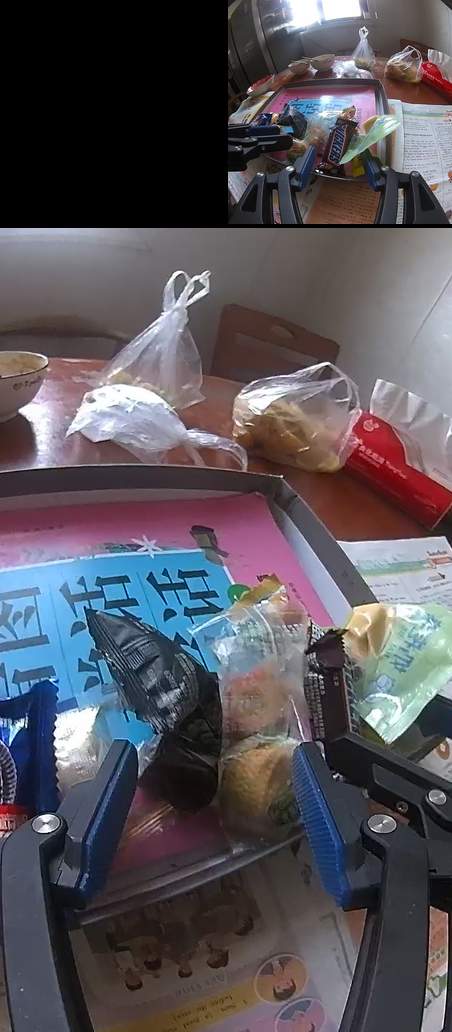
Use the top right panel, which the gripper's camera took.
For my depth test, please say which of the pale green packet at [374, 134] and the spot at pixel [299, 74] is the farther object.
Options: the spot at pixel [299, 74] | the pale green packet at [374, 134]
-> the spot at pixel [299, 74]
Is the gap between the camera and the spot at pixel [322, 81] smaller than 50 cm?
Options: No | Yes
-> Yes
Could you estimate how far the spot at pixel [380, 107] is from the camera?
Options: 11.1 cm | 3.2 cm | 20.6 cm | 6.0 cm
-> 20.6 cm
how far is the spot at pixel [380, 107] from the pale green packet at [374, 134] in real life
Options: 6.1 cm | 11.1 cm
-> 11.1 cm
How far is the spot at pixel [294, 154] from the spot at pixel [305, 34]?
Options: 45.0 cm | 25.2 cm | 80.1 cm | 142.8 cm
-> 142.8 cm
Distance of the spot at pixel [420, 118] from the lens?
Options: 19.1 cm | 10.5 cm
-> 19.1 cm
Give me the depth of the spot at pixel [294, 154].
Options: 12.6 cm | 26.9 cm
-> 12.6 cm
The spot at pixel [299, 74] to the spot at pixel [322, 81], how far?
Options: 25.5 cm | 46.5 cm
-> 25.5 cm
